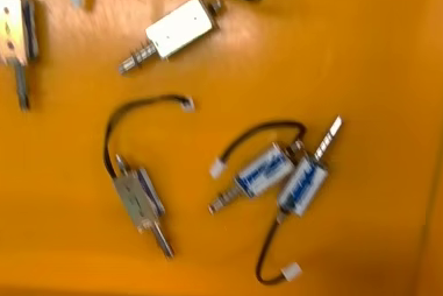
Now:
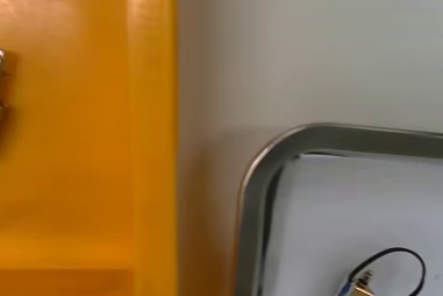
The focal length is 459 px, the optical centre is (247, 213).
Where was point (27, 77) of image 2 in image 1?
[346, 140]
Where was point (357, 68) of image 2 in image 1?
out of view
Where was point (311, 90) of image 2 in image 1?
out of view
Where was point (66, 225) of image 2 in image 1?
[350, 270]
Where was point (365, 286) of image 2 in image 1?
out of view
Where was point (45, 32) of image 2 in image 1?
[371, 101]
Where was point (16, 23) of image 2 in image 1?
[348, 93]
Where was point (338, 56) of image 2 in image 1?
out of view
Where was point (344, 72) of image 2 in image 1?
out of view
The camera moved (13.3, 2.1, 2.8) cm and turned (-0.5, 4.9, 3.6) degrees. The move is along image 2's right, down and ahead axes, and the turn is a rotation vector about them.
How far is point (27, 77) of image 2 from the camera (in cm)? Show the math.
Same point in image 1: (346, 140)
Lens distortion: small
Without the rotation = (346, 140) rotated by (0.5, -4.9, -3.6) degrees = (301, 132)
Shift in x = 301 - 27 = 274 px
Pixels from centre = 301 - 247 = 54 px
Depth = (focal length · move right - pixels from centre · move ahead) / shift = (459 · 13.3 - 54 · 2.8) / 274 = (6104.7 - 151.2) / 274 = 5953.5 / 274 = 21.7 cm
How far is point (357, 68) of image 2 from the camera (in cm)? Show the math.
Same point in image 1: out of view, so can't triangulate
Depth ≈ 23.2 cm
